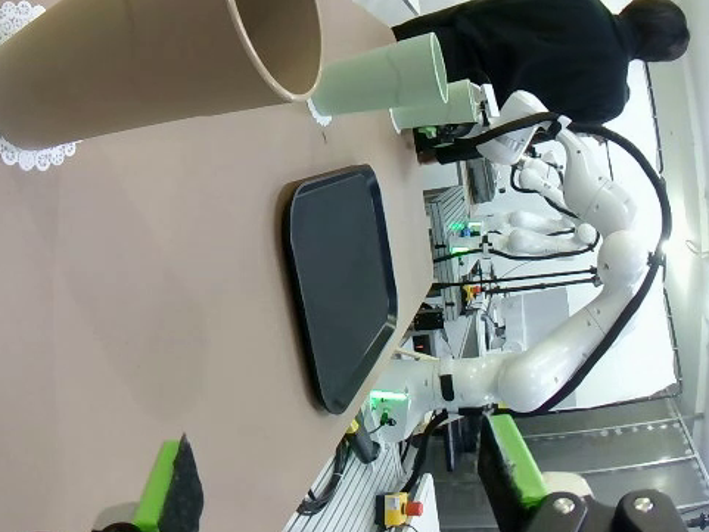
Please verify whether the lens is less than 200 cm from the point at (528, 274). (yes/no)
no
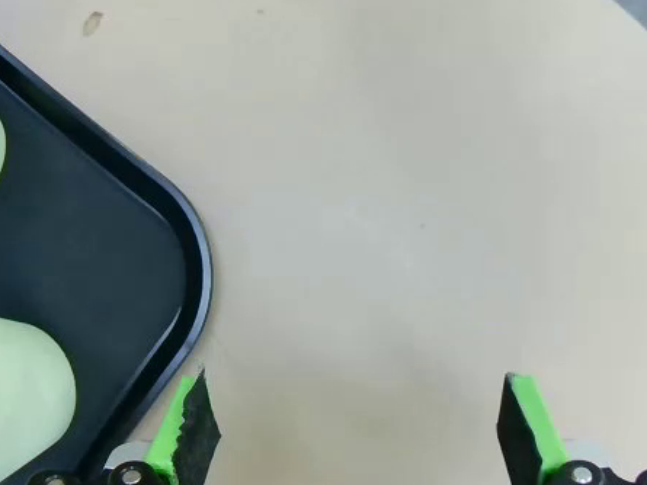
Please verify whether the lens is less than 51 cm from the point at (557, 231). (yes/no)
yes
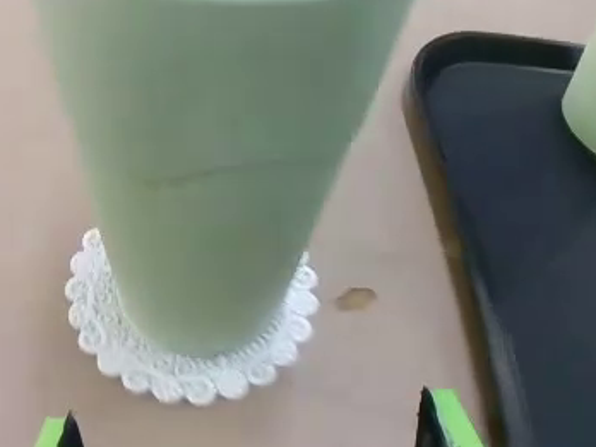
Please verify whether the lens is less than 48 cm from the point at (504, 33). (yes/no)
yes
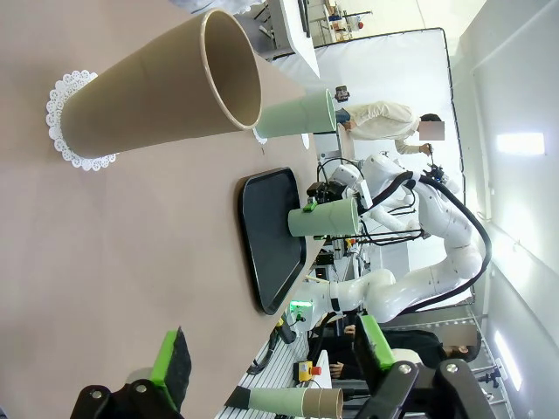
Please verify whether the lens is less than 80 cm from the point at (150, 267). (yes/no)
yes
